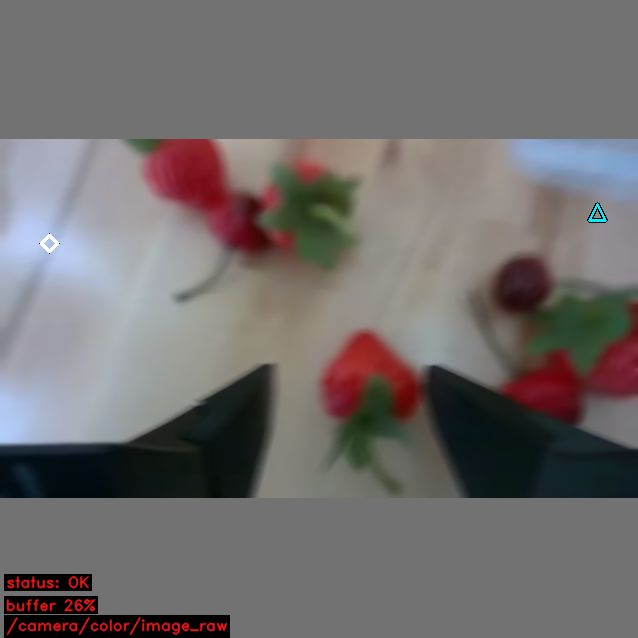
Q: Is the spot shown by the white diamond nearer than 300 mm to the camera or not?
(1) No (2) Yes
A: (2) Yes
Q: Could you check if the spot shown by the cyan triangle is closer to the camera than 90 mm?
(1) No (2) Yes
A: (1) No
